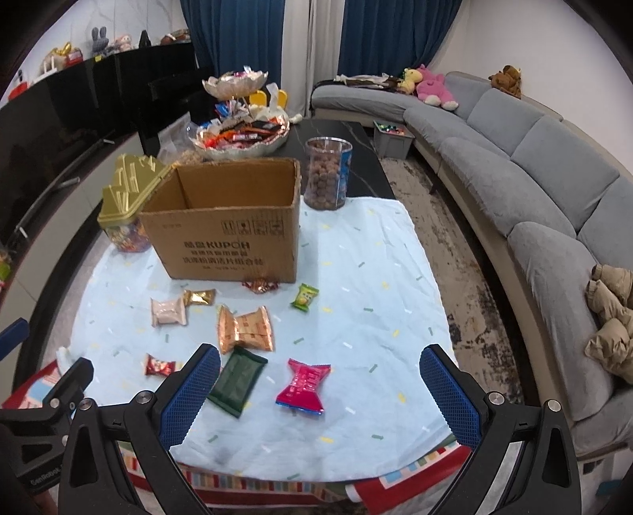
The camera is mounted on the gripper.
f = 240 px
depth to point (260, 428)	25.4 cm
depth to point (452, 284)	92.8 cm
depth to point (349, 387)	29.6 cm
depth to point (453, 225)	118.2 cm
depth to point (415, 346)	33.5 cm
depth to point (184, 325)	33.5 cm
